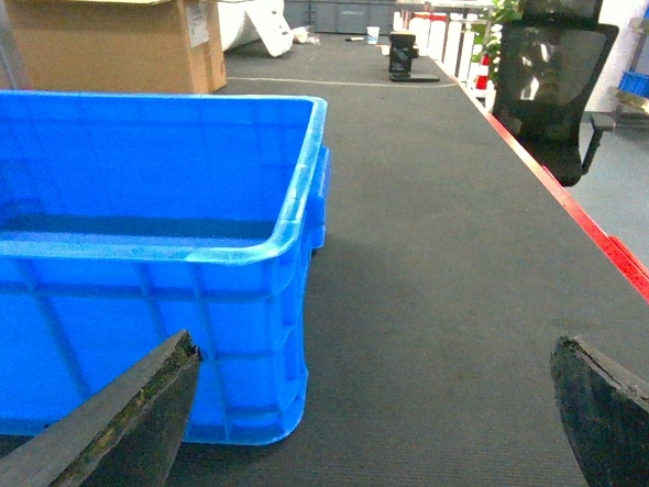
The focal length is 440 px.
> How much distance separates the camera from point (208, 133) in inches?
Approximately 20.0 inches
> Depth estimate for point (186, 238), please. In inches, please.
Approximately 21.0 inches
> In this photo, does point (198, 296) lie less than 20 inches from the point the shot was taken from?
Yes
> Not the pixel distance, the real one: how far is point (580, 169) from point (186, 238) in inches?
Approximately 67.2 inches
